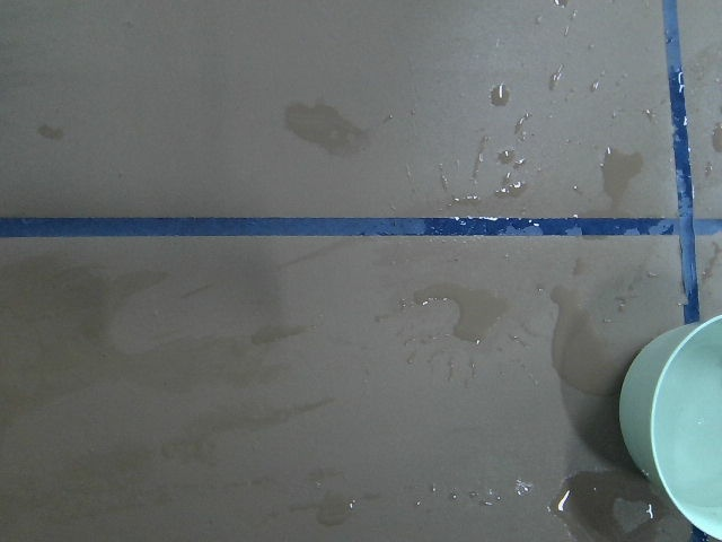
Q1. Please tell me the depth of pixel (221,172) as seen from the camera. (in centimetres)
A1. 28.2 cm.

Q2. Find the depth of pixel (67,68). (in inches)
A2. 10.8 in.

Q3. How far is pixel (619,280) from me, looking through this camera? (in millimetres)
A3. 309 mm.

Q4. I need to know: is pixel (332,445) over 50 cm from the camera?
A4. No.

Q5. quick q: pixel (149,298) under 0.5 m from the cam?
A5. Yes.

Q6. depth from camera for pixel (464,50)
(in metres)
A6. 0.304 m.

